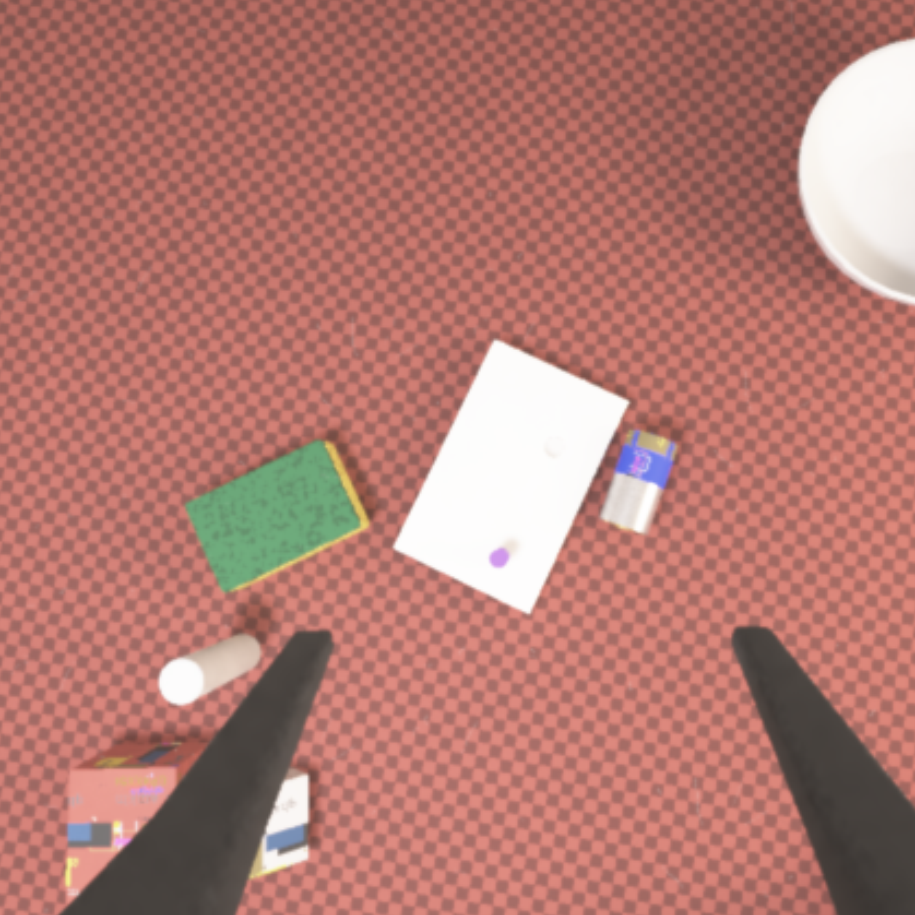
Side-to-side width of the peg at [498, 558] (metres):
0.013 m
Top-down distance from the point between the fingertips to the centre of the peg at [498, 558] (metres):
0.025 m
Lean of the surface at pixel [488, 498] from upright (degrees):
90 deg
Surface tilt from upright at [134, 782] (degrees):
90 deg
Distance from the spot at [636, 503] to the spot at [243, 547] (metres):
0.250 m
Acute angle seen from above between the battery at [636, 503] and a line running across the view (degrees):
70 deg
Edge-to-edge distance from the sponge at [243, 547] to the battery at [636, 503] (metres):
0.152 m
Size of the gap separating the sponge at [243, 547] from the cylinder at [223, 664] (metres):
0.030 m
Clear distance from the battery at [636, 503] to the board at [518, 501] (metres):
0.009 m
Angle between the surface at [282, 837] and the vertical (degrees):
45 deg
